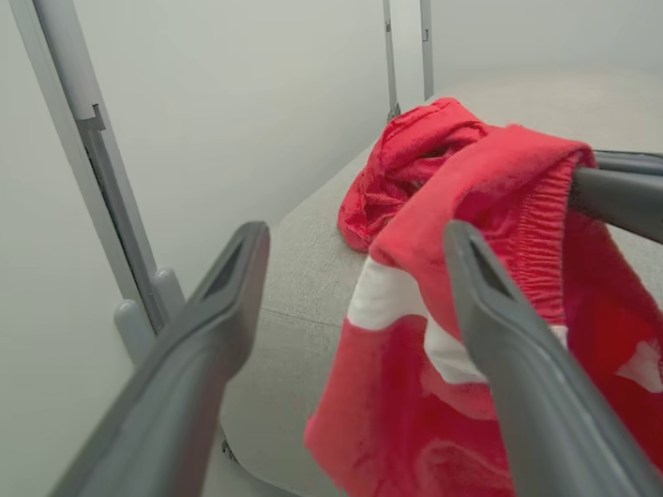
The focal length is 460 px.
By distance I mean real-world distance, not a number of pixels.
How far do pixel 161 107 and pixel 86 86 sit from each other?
11.7cm

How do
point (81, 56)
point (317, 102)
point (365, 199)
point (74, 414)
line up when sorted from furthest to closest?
point (317, 102)
point (74, 414)
point (81, 56)
point (365, 199)

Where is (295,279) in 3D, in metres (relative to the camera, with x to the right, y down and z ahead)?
(-0.034, 0.030, 0.455)

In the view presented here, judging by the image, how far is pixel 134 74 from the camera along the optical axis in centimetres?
62.3

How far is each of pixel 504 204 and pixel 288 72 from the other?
881 mm

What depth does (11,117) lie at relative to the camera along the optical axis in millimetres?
496

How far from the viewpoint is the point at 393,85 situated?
148.4cm

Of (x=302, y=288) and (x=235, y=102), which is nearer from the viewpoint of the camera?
(x=302, y=288)

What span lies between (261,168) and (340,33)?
0.470 m

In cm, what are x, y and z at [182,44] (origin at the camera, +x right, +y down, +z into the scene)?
(-22.7, -31.1, 68.6)

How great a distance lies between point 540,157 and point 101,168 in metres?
0.592

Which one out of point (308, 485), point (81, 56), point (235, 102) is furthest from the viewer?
point (235, 102)

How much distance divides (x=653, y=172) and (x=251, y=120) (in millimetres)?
787

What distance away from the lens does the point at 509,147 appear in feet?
0.505

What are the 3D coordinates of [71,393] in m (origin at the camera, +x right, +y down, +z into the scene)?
(-0.323, 0.180, 0.610)

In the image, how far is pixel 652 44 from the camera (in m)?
1.067

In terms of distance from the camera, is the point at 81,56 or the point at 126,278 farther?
the point at 126,278

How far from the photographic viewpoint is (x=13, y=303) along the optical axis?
1.737 feet

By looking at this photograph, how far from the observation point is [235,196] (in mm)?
853

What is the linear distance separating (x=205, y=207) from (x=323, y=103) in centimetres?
45.6

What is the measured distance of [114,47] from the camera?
58.9 cm

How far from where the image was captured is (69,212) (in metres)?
0.573

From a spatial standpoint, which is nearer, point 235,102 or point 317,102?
point 235,102
